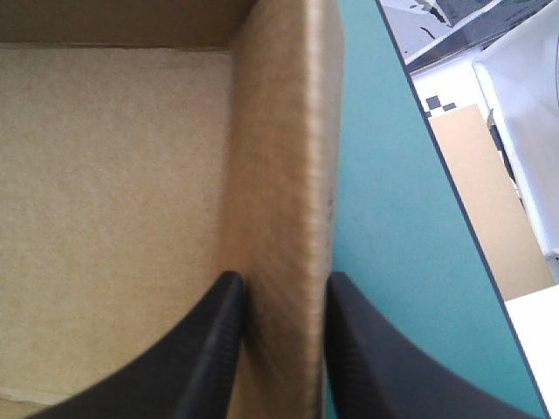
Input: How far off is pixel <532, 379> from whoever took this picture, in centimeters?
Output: 22.5 centimeters
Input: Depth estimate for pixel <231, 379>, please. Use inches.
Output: 4.1 inches
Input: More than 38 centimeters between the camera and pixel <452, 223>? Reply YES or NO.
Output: NO
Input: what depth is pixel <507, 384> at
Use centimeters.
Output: 22.4 centimeters
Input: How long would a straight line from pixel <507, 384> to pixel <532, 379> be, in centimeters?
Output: 1.4 centimeters
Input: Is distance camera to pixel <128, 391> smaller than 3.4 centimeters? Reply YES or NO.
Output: NO
